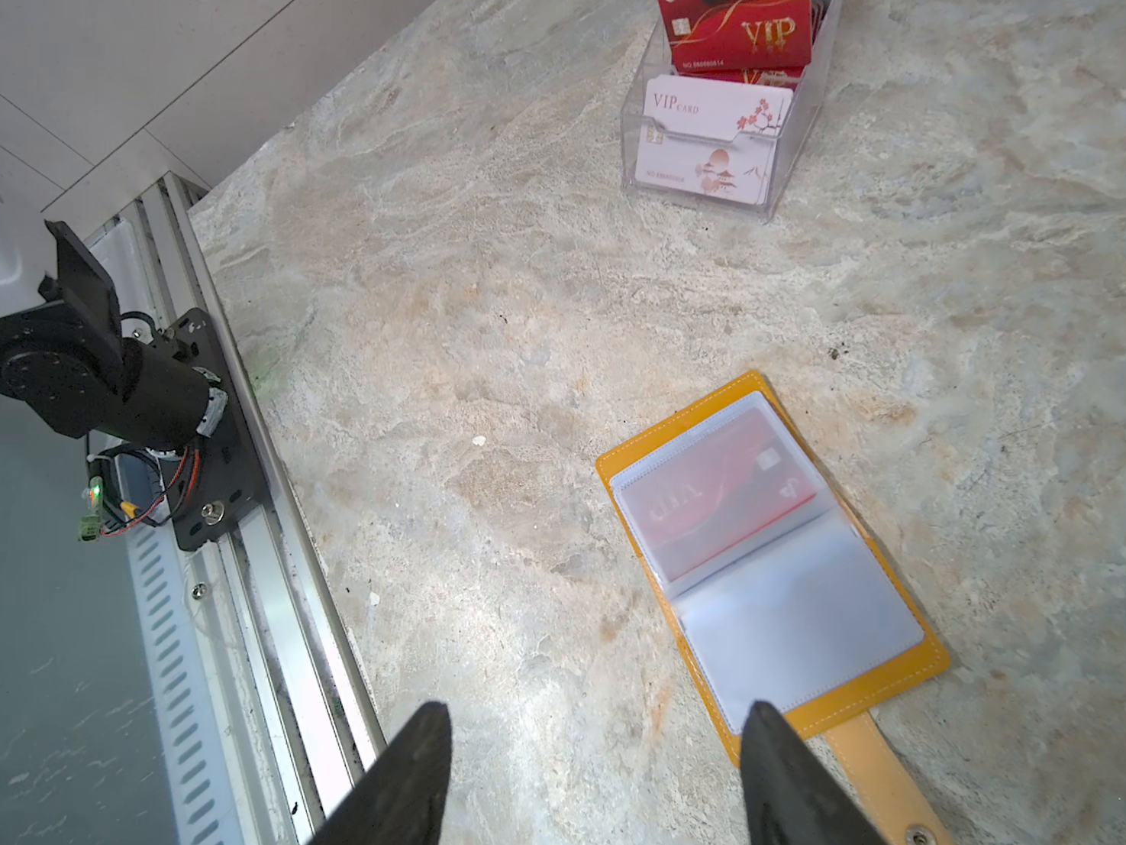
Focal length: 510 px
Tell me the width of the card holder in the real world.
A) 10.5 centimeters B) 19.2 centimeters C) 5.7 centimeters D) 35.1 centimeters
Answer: A
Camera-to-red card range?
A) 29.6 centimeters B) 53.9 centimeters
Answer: A
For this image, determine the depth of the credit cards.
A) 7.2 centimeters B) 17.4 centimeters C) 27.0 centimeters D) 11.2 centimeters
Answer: C
